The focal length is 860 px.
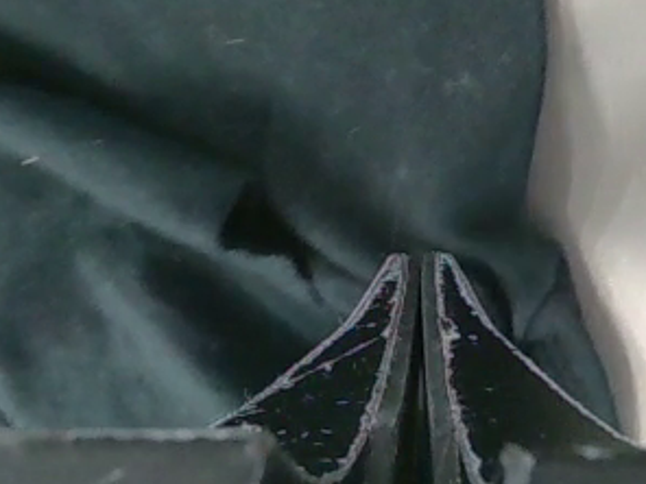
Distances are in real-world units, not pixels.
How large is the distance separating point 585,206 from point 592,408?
0.143ft

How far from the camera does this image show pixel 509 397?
0.281ft

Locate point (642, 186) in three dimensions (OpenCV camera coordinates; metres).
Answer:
(0.051, -0.009, 0.132)

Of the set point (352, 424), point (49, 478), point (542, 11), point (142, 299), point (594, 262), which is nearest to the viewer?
point (49, 478)

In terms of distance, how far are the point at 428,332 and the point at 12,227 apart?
0.119 metres

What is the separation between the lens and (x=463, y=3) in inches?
4.84

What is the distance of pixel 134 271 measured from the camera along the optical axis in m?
0.191

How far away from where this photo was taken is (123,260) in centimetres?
19.2

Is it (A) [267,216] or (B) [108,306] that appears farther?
(B) [108,306]

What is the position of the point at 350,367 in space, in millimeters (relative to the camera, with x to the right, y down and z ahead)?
(3, 14, 96)

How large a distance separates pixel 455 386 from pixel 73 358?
14.0cm

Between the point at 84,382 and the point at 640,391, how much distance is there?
0.418ft

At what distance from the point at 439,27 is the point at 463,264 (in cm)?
4.3

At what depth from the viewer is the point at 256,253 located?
167mm

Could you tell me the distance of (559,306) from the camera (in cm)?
15.0

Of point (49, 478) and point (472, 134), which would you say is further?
point (472, 134)

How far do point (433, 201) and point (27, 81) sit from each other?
0.283 ft

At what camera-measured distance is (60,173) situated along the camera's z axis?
0.174m

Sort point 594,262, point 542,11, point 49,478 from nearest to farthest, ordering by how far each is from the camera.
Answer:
point 49,478
point 542,11
point 594,262

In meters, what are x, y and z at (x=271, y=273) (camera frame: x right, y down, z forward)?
(-0.009, 0.006, 0.172)

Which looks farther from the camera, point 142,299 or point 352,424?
point 142,299

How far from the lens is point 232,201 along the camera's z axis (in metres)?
0.160

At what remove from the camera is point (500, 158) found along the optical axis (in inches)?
5.38
